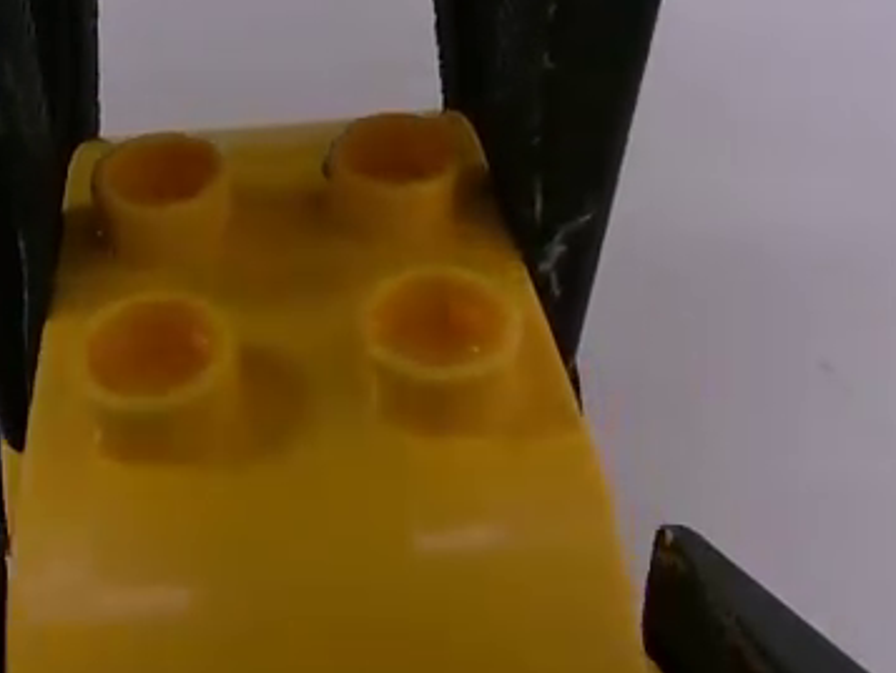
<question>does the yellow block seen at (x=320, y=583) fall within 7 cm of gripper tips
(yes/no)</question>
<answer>Yes</answer>
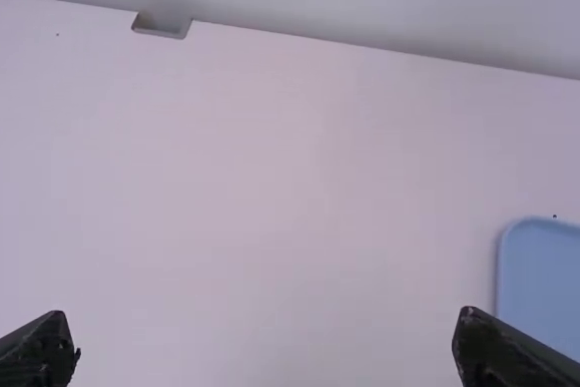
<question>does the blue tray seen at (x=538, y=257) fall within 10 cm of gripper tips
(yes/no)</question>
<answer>No</answer>
